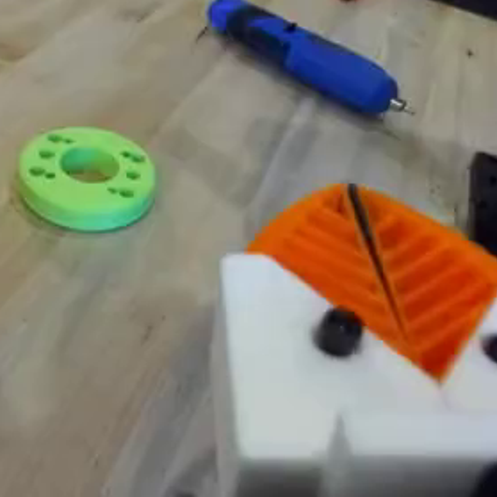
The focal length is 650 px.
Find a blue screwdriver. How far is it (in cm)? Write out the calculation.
Location: (305, 48)
Edge pixels: (207, 8), (407, 109)
Apparent size = √((407 − 207)² + (109 − 8)²) = 224 px
True size ≈ 21.8 cm
Depth = focal length × true size / apparent size = 650 × 21.8 / 224 = 63.3 cm
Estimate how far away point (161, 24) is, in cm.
65.3
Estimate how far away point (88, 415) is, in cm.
30.3
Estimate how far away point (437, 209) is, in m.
0.496
